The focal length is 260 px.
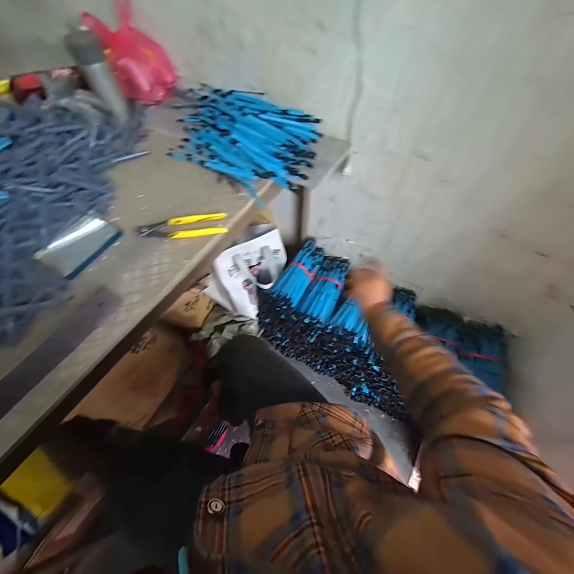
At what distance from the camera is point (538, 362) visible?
662 millimetres

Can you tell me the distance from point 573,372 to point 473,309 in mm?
255

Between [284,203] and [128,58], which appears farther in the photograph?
[284,203]

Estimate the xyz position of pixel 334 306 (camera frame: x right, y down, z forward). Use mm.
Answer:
(152, 63, 837)

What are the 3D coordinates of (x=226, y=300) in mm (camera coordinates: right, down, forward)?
(-225, 50, 965)

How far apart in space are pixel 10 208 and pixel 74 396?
16.11 inches

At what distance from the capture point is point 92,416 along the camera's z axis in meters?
0.792

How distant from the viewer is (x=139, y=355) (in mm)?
800

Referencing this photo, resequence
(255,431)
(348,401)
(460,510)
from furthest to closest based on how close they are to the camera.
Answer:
(348,401) → (255,431) → (460,510)

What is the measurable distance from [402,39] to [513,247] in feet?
1.647

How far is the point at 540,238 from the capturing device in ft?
1.897

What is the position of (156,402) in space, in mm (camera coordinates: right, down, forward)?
(-505, 448, 1006)

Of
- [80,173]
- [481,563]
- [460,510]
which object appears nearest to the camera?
[481,563]

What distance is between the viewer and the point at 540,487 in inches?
7.25

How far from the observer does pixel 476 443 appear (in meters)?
0.243

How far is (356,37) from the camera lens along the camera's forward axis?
0.489 meters

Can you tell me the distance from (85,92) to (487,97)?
917mm

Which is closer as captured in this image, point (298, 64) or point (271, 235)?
point (298, 64)

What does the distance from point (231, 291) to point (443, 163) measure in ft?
2.318

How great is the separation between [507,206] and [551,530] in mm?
613

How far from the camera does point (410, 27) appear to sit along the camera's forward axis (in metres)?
0.436

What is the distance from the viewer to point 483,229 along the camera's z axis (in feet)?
2.033

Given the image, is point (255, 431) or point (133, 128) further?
point (133, 128)
